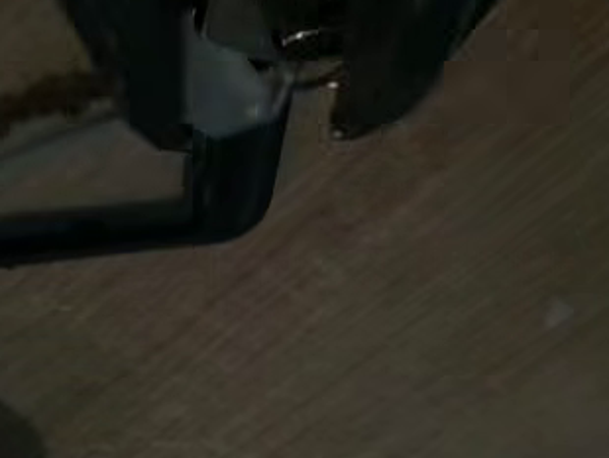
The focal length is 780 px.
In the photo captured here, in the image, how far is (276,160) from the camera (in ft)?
0.469

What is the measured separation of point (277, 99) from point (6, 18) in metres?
0.044

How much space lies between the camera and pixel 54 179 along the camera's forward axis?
0.419 ft

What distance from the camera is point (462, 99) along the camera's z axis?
0.518 ft

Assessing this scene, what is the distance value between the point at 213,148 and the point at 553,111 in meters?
0.079

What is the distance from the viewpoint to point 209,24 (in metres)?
0.105

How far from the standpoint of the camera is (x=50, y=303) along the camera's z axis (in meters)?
0.150

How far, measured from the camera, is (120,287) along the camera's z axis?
6.07 inches

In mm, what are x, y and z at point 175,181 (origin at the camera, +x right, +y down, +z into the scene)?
(-23, -9, 137)

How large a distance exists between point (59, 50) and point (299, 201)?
62 millimetres

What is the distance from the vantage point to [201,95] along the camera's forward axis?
11.7 centimetres

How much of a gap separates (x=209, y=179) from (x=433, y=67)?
6.0cm

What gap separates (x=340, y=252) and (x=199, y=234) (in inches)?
1.53

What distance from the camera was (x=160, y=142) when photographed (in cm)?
9.3

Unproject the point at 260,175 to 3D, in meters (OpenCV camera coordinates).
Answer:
(-0.008, -0.010, 0.143)

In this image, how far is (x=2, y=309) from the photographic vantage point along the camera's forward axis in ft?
0.479

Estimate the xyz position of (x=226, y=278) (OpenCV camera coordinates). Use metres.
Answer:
(-0.017, 0.010, 0.165)
